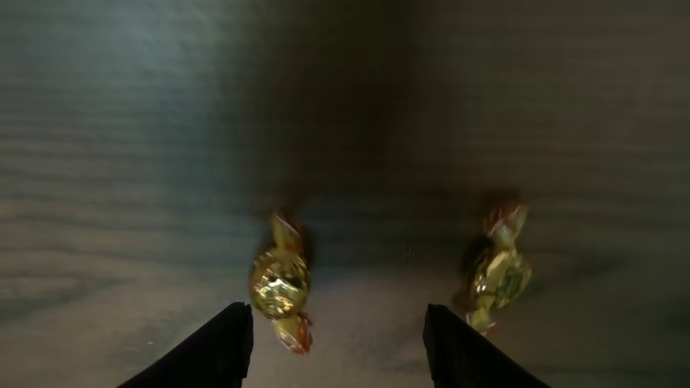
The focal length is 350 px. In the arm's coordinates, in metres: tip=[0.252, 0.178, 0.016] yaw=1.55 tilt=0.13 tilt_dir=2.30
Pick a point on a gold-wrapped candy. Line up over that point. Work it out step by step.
Gold-wrapped candy: pixel (278, 278)
Going straight down, the gripper lands at: (337, 250)
Offset right in the image ~ -0.019 m
Offset up in the image ~ -0.002 m
Image right, in the arm's axes = (cos(yaw), sin(yaw)) = (cos(1.55), sin(1.55)) = (0.021, 1.000)
Image up, in the arm's axes = (-sin(yaw), cos(yaw)) = (-1.000, 0.021)
Move = offset right * image right + offset up * image up = -0.019 * (0.021, 1.000) + (-0.002) * (-1.000, 0.021) = (0.002, -0.019) m
New position = tip + move = (0.252, 0.178) + (0.002, -0.019) = (0.254, 0.159) m
Distance to move = sqrt(0.002**2 + (-0.019)**2) = 0.019 m
Lined up before moving (within 0.02 m)? 0.019 < 0.02, so yes
